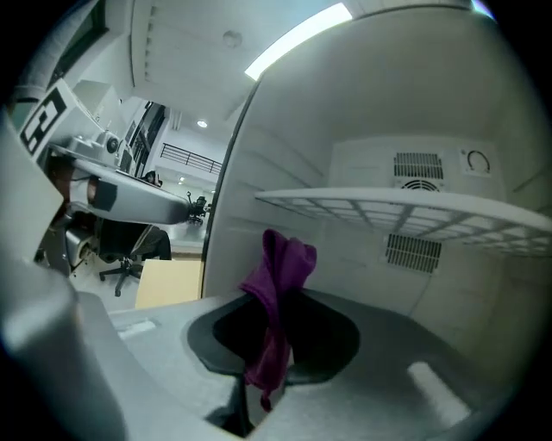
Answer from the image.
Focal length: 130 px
(1) distance the purple cloth located at 279,293 and point 213,246
Solution: 82 millimetres
(2) distance from camera to point 351,184?
Solution: 230 millimetres
(3) As seen in the photo, which lies farther from the camera: point 250,173 or the purple cloth located at 279,293?
Solution: Point 250,173
(4) Depth comparison between point 213,246 and point 272,294: which is farther?
Solution: Point 213,246
